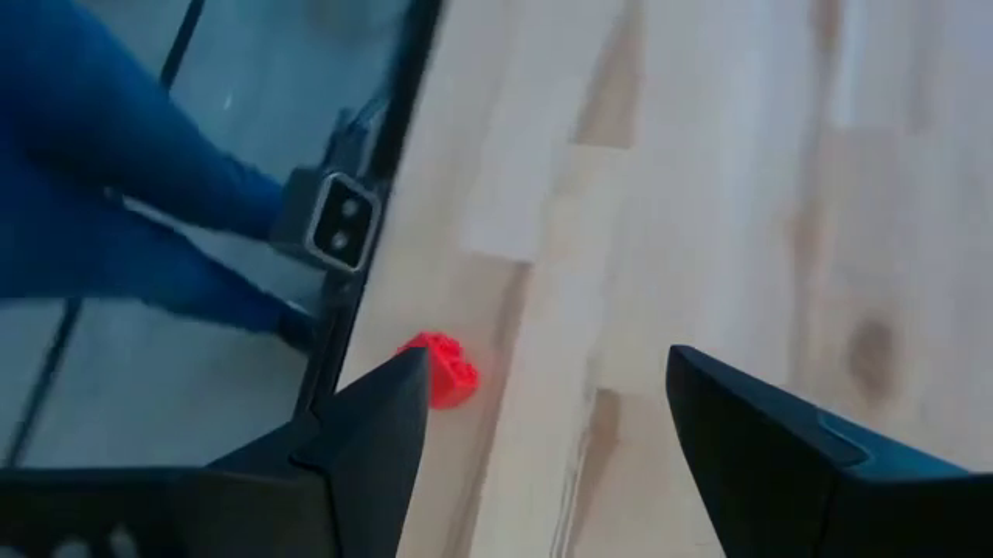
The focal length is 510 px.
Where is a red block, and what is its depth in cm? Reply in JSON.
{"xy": [453, 372], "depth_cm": 23.3}
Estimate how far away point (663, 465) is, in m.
0.222
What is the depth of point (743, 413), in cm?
7.7
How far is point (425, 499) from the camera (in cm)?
24.6
